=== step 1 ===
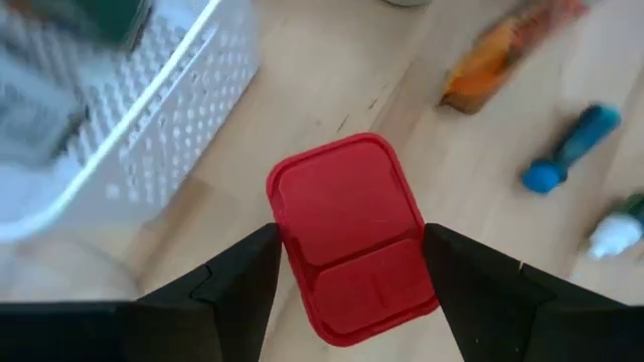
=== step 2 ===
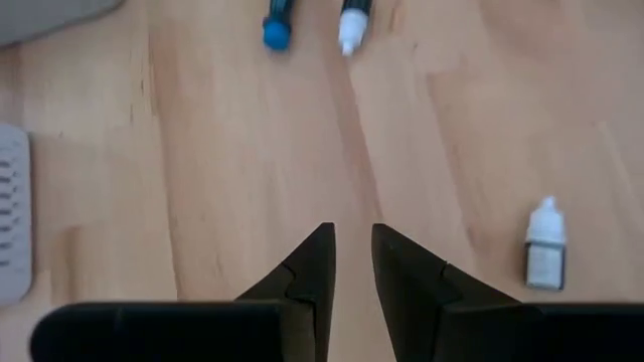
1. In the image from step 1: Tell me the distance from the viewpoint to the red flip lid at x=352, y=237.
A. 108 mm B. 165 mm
A
